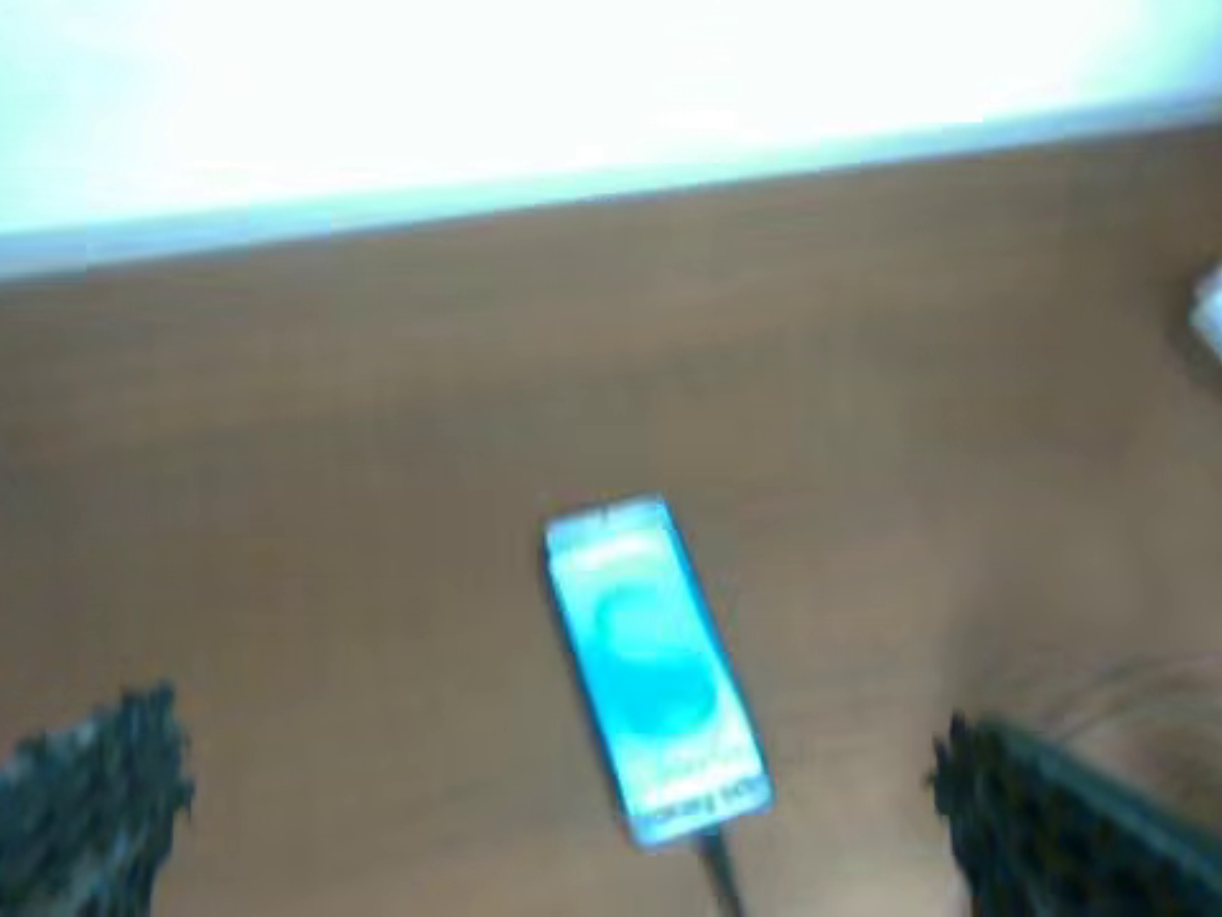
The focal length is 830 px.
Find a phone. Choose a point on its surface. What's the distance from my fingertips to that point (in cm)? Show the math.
Where the fingertips would meet: at (568, 753), depth ≈ 9.5 cm
Phone: at (658, 678), depth ≈ 43.8 cm
Forward = object depth − fingertip depth = 43.8 − 9.5 = 34.3 cm
Right of the fingertips ≈ 4.4 cm
Down from the fingertips ≈ 8.2 cm
Straight-line distance = √(forward² + right² + down²) = √(34.3² + 4.4² + 8.2²) = 35.5 cm
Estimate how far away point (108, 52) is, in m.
0.437
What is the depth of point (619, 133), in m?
0.579
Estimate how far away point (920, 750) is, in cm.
44.1
